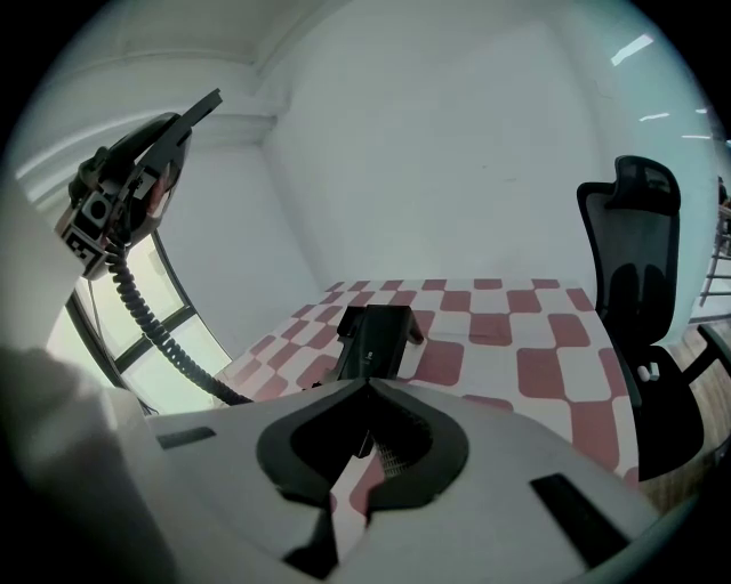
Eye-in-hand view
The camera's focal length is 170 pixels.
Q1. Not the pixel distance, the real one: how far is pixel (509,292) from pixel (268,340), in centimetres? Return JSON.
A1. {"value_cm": 65.5}

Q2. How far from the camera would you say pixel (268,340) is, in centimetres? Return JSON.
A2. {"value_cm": 47.9}

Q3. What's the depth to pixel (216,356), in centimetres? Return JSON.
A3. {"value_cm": 116.9}

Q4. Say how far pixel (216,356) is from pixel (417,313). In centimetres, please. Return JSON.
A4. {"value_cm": 171.4}

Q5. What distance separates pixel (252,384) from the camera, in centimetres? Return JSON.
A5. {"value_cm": 31.9}

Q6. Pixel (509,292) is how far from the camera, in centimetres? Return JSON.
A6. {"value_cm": 32.1}

